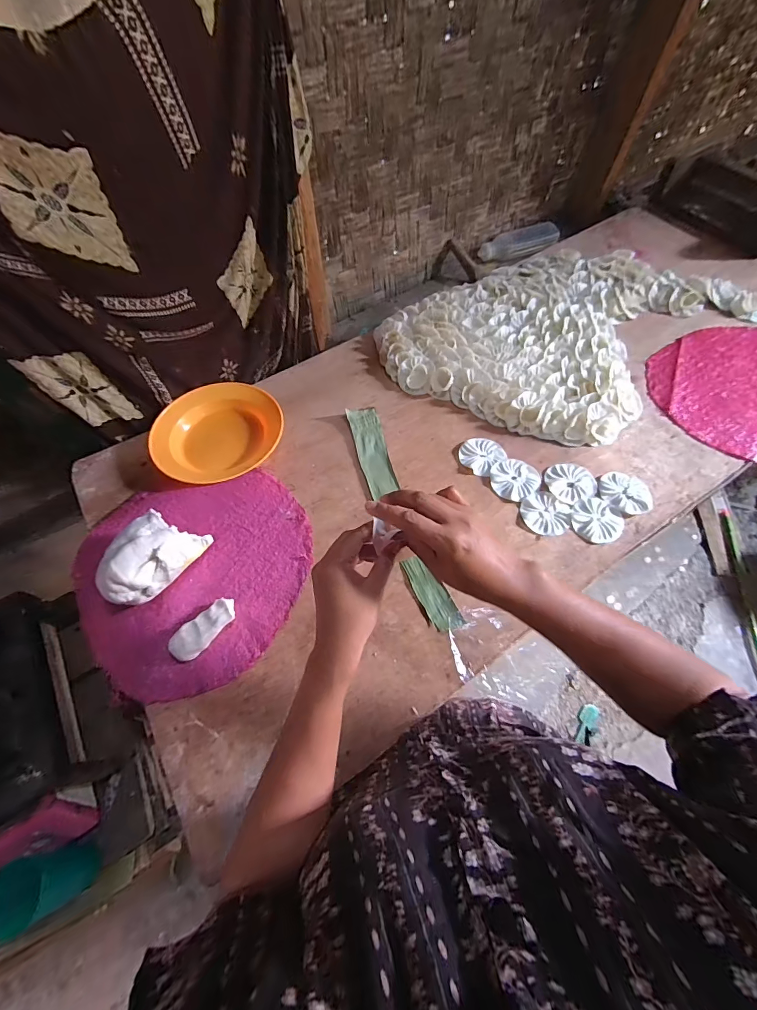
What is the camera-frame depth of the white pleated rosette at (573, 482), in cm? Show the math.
Opposite edges: (543, 483), (597, 483)
True size across the view ≈ 8.8 cm
Apparent size = 597 − 543 = 54 px
Focal length ≈ 390 px
Depth = focal length × true size ÷ apparent size = 390 × 8.8 ÷ 54 = 63.6 cm
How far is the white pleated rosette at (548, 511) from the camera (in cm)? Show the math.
Opposite edges: (518, 512), (570, 512)
True size across the view ≈ 8.3 cm
Apparent size = 570 − 518 = 52 px
Depth = focal length × true size ÷ apparent size = 390 × 8.3 ÷ 52 = 62.3 cm
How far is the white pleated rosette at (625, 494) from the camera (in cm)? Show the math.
Opposite edges: (599, 494), (652, 494)
True size across the view ≈ 8.6 cm
Apparent size = 652 − 599 = 53 px
Depth = focal length × true size ÷ apparent size = 390 × 8.6 ÷ 53 = 63.3 cm
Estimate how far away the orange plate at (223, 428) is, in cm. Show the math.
Opposite edges: (148, 434), (282, 434)
True size across the view ≈ 23.6 cm
Apparent size = 282 − 148 = 134 px
Depth = focal length × true size ÷ apparent size = 390 × 23.6 ÷ 134 = 68.7 cm
